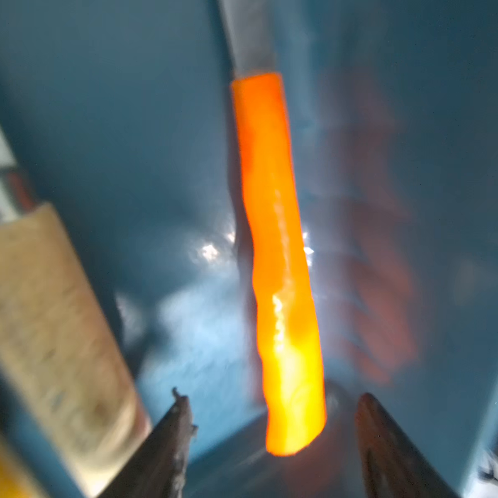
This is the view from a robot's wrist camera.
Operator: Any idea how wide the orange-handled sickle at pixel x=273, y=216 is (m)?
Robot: 0.019 metres.
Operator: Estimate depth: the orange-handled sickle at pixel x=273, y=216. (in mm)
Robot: 89 millimetres.
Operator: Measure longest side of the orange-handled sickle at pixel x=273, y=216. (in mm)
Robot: 140 millimetres.
